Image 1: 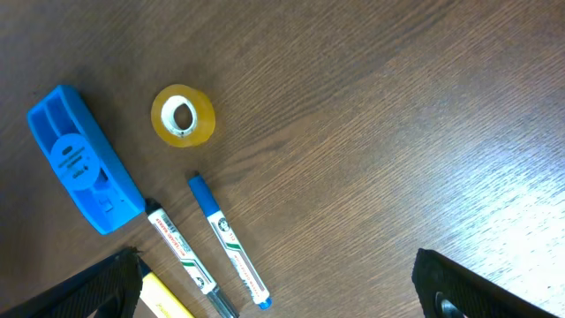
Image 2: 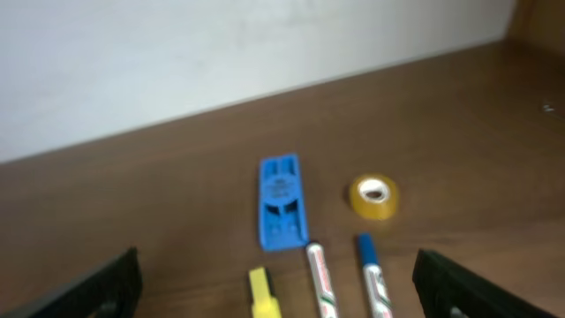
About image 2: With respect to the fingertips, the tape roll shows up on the right side of the frame.
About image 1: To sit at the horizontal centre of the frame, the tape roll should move right.
